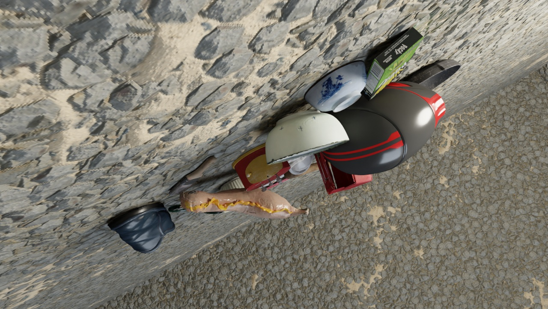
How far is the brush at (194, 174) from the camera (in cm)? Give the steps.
Opposite edges: (169, 195), (216, 158)
Physical size across the view ~ 11.5 cm
Size in pixels = sqrt((216 - 169)**2 + (195 - 158)**2) = 60 px
Focal length ~ 390 px
Distance = focal length * physical size / size in pixels = 390 * 11.5 / 60 = 74.8 cm
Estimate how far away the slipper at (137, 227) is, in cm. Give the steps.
Opposite edges: (119, 214), (157, 248)
Physical size across the view ~ 11.4 cm
Size in pixels = sqrt((157 - 119)**2 + (248 - 214)**2) = 51 px
Distance = focal length * physical size / size in pixels = 390 * 11.4 / 51 = 87.2 cm
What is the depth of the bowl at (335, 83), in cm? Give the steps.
Opposite edges: (305, 100), (365, 64)
Physical size across the view ~ 11.6 cm
Size in pixels = sqrt((365 - 305)**2 + (100 - 64)**2) = 70 px
Distance = focal length * physical size / size in pixels = 390 * 11.6 / 70 = 64.6 cm
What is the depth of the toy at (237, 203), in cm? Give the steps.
Opposite edges: (180, 198), (307, 208)
Physical size across the view ~ 28.3 cm
Size in pixels = sqrt((307 - 180)**2 + (208 - 198)**2) = 127 px
Distance = focal length * physical size / size in pixels = 390 * 28.3 / 127 = 86.9 cm
